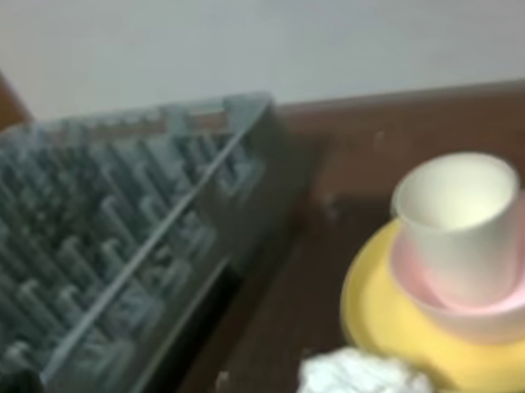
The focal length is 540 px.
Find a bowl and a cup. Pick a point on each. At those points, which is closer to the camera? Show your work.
Bowl: pixel (501, 321), depth ≈ 31.4 cm
Cup: pixel (458, 194), depth ≈ 35.4 cm
Compare the depths: 31.4 < 35.4
Answer: bowl
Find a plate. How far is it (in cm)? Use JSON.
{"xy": [479, 374], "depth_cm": 32.8}
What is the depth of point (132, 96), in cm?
84.7
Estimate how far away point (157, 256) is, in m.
0.407
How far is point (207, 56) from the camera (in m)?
0.735
